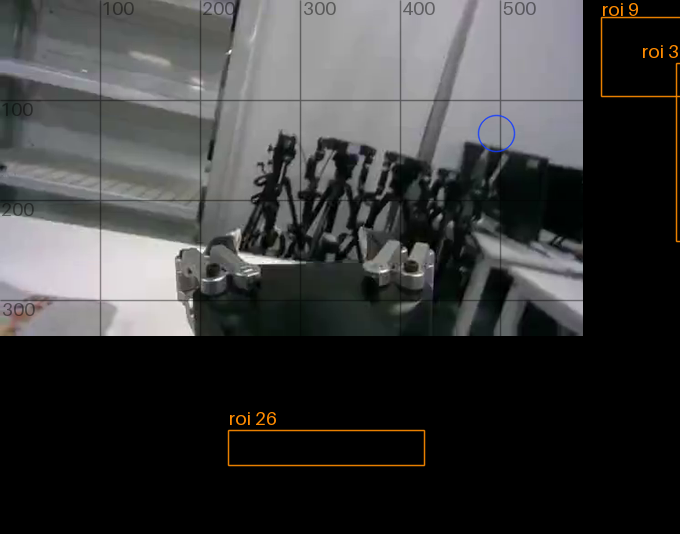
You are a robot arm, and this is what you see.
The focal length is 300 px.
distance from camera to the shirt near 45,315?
Looks like 0.42 m.
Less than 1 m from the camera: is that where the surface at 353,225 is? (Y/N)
N
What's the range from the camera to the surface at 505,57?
It's roughly 1.65 m from the lens.
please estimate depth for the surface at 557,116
1.74 m, roughly.
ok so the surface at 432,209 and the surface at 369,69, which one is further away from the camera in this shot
I think the surface at 369,69.
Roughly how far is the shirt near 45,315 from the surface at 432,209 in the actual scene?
About 1.30 m.
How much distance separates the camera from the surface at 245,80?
Around 1.51 m.
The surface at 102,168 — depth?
1.32 m.
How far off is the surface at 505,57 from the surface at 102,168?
~2.13 m
